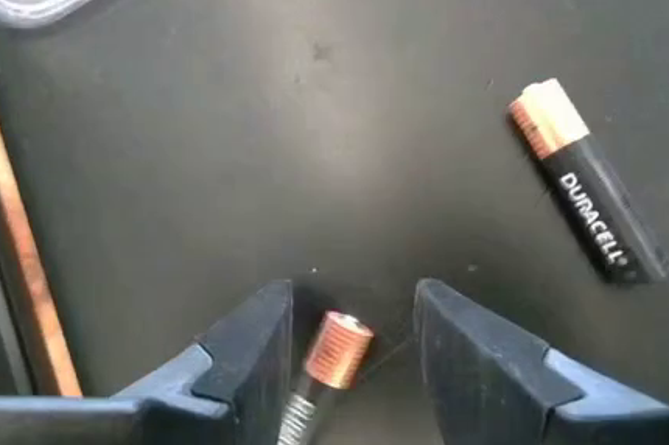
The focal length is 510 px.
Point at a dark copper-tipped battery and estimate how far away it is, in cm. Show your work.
Location: (623, 248)
Endpoints: (526, 89), (643, 282)
Span in the image = sqrt((643 - 526)^2 + (282 - 89)^2) = 226 px
Actual span ≈ 4.4 cm
Depth = focal length * actual span / span in the image = 510 * 4.4 / 226 = 9.9 cm
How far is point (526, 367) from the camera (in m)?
0.07
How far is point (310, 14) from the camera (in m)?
0.11
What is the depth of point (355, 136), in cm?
10.8
